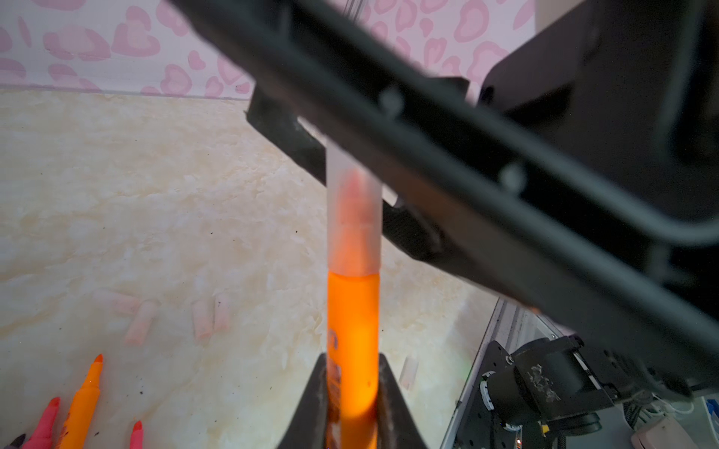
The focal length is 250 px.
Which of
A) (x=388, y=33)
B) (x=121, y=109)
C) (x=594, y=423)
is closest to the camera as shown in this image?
(x=594, y=423)

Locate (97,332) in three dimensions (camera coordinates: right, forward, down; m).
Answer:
(-0.238, 0.237, 0.095)

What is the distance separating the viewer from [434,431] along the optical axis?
318 mm

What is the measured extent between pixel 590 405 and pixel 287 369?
320 mm

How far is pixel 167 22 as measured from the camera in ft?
1.482

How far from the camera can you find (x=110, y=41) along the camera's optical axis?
0.418m

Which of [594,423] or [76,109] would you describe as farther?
[76,109]

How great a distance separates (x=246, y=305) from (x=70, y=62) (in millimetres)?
475

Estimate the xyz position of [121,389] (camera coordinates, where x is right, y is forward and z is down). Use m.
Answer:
(-0.200, 0.221, 0.136)

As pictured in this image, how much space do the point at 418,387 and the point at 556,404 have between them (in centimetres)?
15.2

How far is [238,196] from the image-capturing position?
0.416m

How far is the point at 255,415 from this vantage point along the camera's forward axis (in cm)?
25.1

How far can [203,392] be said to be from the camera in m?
0.243

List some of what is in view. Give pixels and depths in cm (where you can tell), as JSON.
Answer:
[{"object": "loose caps", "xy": [203, 318], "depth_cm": 28.2}, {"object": "table", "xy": [117, 174], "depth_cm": 34.5}, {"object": "cap", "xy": [352, 217]}, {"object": "orange pen", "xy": [352, 330]}]

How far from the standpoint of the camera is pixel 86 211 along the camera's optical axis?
0.299 m

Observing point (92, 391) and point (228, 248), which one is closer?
point (92, 391)

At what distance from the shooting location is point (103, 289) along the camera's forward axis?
10.22 inches

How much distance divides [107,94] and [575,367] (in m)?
0.767
